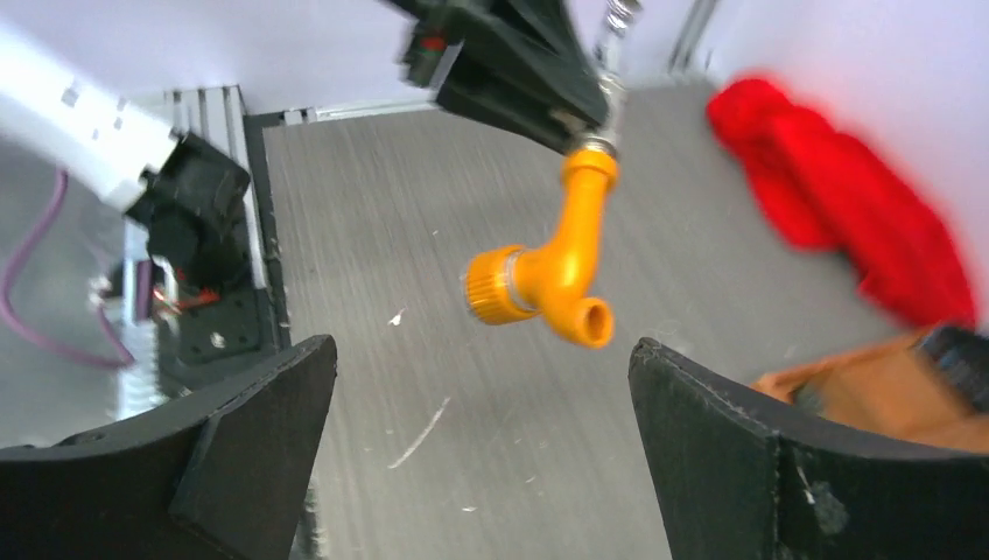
Input: distance left right from fingers to the orange-yellow faucet located at column 524, row 282 in centimetres?
Output: right 2.0 cm
Input: how far forward must the claw go to be level with the orange-yellow faucet located at column 524, row 282
Give it in centimetres.
Output: 7.0 cm
